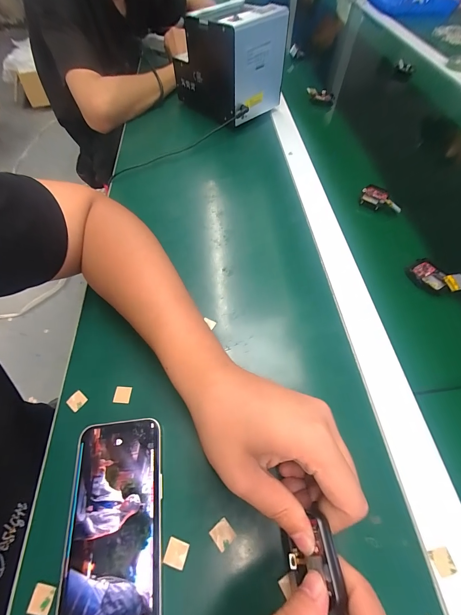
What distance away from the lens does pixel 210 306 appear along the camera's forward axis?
320 mm

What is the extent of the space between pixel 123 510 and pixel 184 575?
63 millimetres

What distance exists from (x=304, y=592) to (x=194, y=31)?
0.695m

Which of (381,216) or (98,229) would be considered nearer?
(98,229)

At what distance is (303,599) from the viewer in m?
0.155

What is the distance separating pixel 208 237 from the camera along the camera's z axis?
1.231 feet

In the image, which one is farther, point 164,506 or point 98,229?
point 98,229

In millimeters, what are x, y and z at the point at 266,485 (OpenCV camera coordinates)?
(21, 109, 175)

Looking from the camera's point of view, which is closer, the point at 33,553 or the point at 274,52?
the point at 33,553

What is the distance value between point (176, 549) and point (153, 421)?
91 mm

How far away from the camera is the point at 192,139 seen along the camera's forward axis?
0.481m

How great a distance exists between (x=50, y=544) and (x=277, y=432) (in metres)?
0.208

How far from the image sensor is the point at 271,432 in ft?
0.553

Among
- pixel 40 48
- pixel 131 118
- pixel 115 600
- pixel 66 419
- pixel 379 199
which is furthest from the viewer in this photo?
pixel 40 48

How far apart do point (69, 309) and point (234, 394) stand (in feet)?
4.251

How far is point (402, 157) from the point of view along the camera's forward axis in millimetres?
1164

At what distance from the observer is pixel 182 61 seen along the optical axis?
0.523m

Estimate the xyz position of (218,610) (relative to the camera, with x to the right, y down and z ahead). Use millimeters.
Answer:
(-10, 207, 196)

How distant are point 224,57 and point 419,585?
753 millimetres

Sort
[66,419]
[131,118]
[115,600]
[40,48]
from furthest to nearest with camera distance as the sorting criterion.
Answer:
[40,48] > [131,118] > [66,419] > [115,600]

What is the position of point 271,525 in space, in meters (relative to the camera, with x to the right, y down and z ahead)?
(0.030, 0.164, 0.216)

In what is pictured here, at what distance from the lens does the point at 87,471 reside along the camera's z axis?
0.228m

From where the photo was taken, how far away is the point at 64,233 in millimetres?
243
